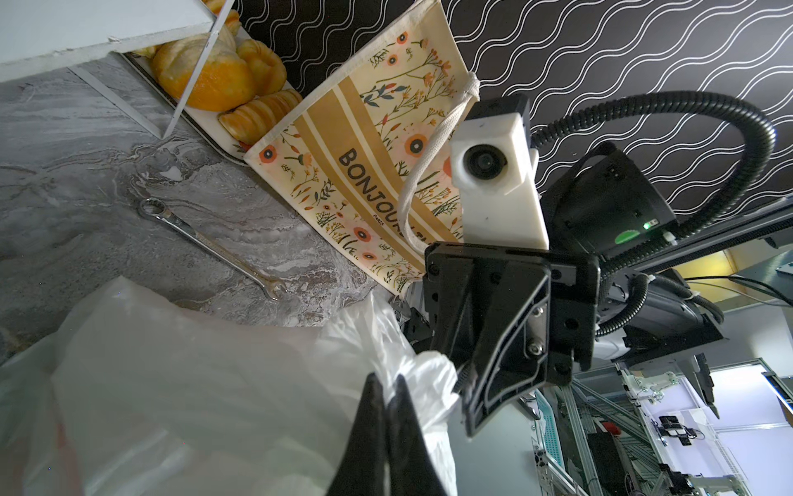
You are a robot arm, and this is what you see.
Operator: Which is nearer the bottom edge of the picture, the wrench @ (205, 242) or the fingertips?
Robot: The fingertips.
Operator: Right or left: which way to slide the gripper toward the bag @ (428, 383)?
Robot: Right.
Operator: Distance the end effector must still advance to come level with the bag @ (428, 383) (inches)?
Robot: 0.3 inches.
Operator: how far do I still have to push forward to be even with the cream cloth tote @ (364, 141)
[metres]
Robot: 0.303 metres.
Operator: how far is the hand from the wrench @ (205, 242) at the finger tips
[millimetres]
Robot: 313 millimetres.
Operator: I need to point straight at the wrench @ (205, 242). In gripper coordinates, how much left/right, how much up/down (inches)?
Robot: Left 8.2 inches, down 2.6 inches.
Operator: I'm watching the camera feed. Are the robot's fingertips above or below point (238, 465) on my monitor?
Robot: Above.
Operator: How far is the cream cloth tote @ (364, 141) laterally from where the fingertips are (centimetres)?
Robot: Left 2.7 centimetres.
